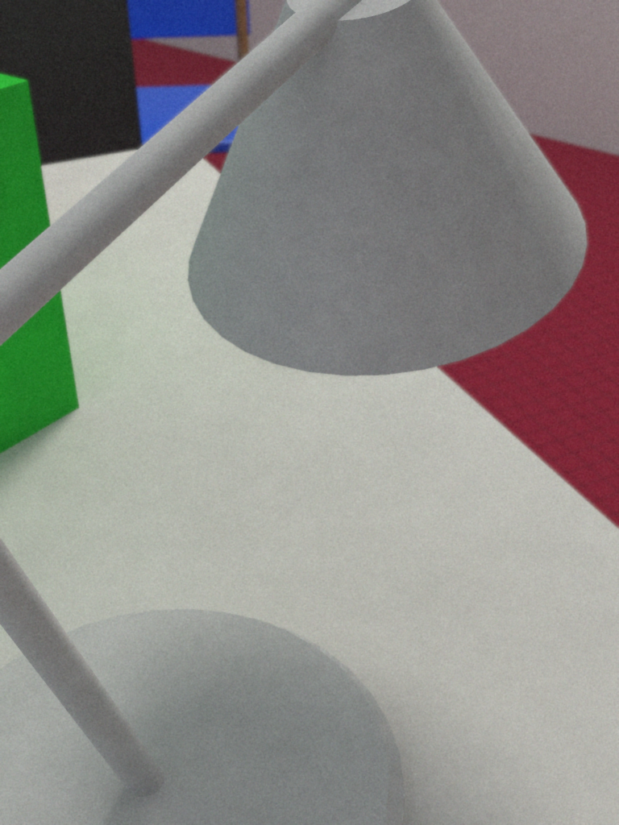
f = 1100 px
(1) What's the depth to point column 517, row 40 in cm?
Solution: 363.5
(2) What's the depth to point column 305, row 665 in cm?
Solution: 39.2
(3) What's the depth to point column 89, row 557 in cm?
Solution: 47.1
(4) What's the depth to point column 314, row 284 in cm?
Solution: 33.1
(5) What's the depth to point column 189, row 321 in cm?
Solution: 65.0
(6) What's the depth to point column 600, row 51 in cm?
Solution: 345.3
